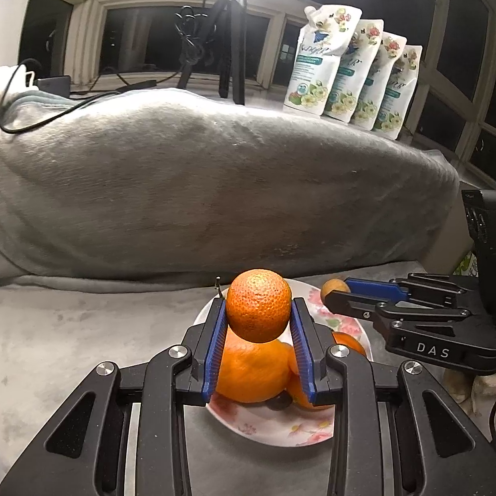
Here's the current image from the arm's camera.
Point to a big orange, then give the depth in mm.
column 254, row 370, 146 millimeters

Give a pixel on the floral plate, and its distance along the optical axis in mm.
column 264, row 430, 150 millimeters

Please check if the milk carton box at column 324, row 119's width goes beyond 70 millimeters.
This photo doesn't show any milk carton box.

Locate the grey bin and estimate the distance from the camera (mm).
I don't see a grey bin.

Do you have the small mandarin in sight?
Yes

